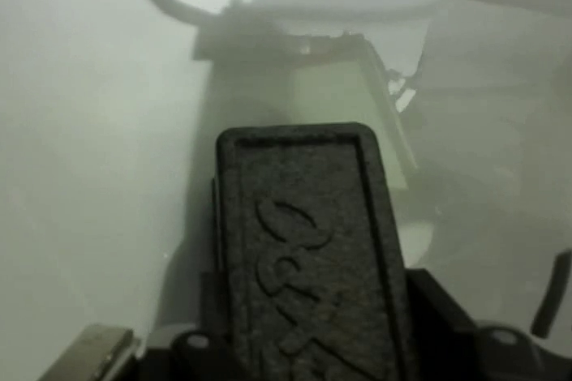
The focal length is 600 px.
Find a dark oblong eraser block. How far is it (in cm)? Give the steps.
Position in the image: (313, 267)
Opposite edges: (228, 302), (403, 266)
Size in pixels = √((403 - 228)² + (302 - 266)²) = 179 px
Physical size ≈ 4.7 cm
Depth = focal length · physical size / size in pixels = 600 · 4.7 / 179 = 15.8 cm
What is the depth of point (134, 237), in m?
0.20
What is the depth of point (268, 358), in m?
0.14
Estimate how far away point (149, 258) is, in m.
0.20
